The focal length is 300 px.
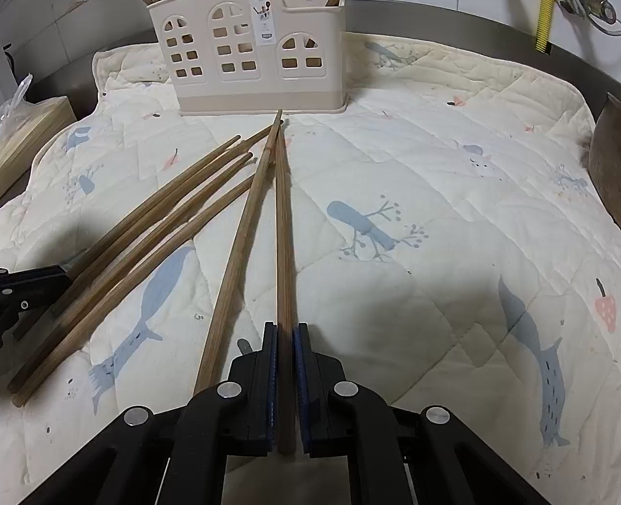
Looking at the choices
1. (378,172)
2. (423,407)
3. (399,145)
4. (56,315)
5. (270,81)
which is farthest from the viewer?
(270,81)

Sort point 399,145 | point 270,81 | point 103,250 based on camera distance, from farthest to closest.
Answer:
1. point 270,81
2. point 399,145
3. point 103,250

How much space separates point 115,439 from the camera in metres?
0.05

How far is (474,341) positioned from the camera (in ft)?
0.39

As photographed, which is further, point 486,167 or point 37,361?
point 486,167

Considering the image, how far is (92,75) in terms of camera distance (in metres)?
0.35

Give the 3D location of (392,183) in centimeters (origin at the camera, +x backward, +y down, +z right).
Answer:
(-19.2, -4.6, 5.5)

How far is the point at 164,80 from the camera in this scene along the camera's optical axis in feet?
1.12

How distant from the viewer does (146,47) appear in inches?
11.87

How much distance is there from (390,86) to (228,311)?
12.12 inches

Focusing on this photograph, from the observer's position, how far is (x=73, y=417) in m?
0.10

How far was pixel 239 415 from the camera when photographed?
0.07 meters

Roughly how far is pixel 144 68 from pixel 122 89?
0.06 metres

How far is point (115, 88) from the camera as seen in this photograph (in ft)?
1.15

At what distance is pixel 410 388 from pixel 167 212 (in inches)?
7.13

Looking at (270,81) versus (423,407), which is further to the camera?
(270,81)

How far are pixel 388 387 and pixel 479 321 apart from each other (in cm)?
5.5

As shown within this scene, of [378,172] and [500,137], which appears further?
[500,137]

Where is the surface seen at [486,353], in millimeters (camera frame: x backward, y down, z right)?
(-114, 45, 81)

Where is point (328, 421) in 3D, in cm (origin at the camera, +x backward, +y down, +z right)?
(-7.1, 4.5, 0.6)

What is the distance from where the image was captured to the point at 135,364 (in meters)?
0.12

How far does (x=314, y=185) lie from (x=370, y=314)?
97 mm

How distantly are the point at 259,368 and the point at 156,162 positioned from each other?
22.1 centimetres
